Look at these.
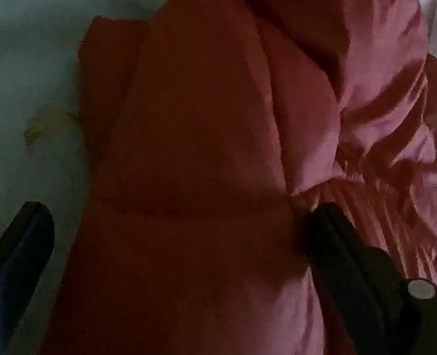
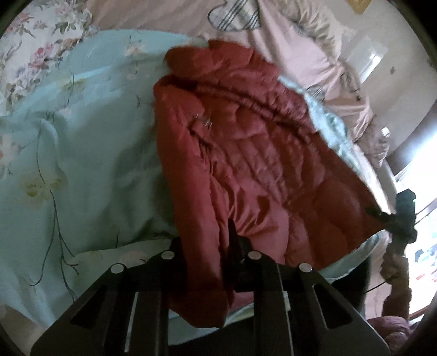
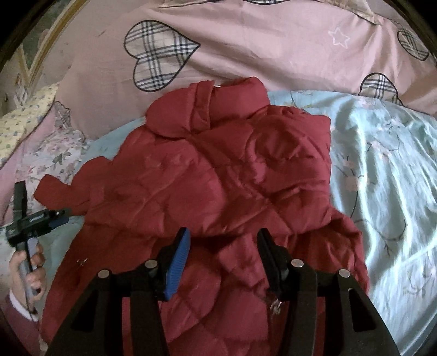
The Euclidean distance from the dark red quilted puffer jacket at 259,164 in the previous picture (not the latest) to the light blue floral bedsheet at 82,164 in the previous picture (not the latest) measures 0.263 m.
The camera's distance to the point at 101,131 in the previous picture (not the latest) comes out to 0.209 m.
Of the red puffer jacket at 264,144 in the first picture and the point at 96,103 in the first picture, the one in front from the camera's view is the red puffer jacket at 264,144 in the first picture.
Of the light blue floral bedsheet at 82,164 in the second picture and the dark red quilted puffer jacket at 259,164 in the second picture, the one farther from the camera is the dark red quilted puffer jacket.
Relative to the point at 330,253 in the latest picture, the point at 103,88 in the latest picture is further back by 0.221 m.
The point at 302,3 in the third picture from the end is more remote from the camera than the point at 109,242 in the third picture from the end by 0.033 m.
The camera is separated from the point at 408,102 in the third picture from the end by 0.186 m.
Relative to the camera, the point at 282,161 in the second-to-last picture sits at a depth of 0.296 m.
